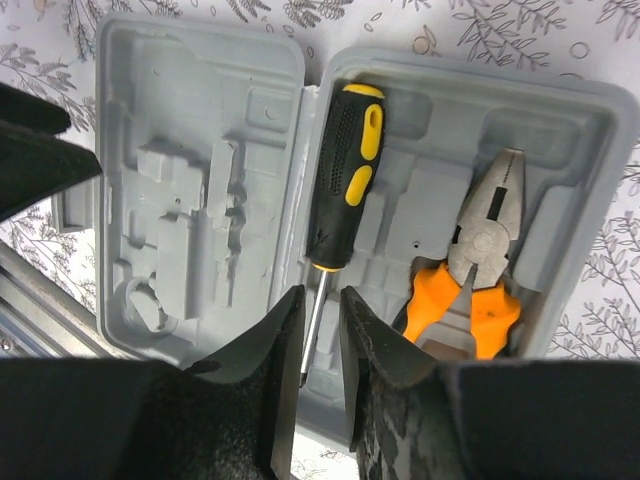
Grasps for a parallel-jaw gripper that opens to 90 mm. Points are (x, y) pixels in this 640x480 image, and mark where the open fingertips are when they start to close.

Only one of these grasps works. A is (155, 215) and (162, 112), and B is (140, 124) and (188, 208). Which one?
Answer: A

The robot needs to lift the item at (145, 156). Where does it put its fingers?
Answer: [[160, 213], [171, 117]]

